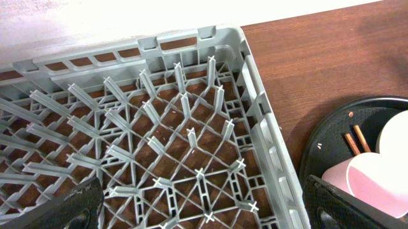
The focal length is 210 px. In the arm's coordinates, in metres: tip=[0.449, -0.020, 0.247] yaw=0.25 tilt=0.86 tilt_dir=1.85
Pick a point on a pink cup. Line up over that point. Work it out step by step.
Pink cup: pixel (376, 184)
Where the gripper would land: (207, 198)
Error right in the picture ≈ 0.221 m
Error up in the picture ≈ 0.017 m
Picture right, in the arm's axes = (cos(yaw), sin(yaw)) = (cos(0.25), sin(0.25)) = (0.969, 0.247)
Picture up, in the arm's axes = (-sin(yaw), cos(yaw)) = (-0.247, 0.969)
Move = error right × picture right + error up × picture up = 0.221 × (0.969, 0.247) + 0.017 × (-0.247, 0.969) = (0.210, 0.071) m
Goal = tip + move = (0.449, -0.020) + (0.210, 0.071) = (0.659, 0.051) m
Distance to move = √(0.210² + 0.071²) = 0.222 m
Lined up to begin with (within 0.02 m)? 0.222 ≥ 0.02, so no
